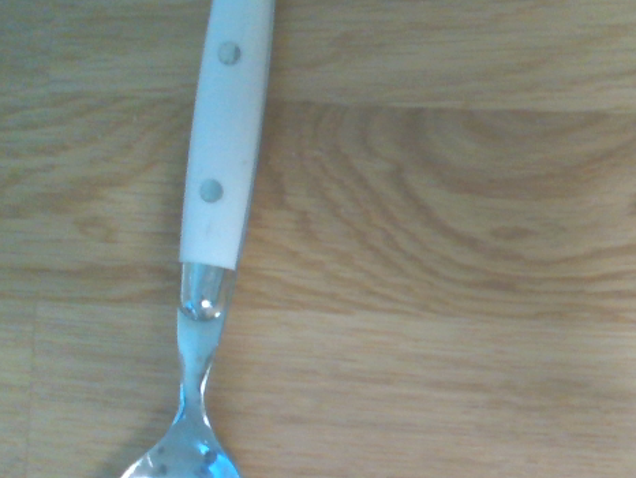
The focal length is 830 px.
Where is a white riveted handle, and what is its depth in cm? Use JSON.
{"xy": [234, 73], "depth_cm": 18.9}
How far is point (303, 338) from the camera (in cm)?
20.2
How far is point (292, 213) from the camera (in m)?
0.203
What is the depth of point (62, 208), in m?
0.204
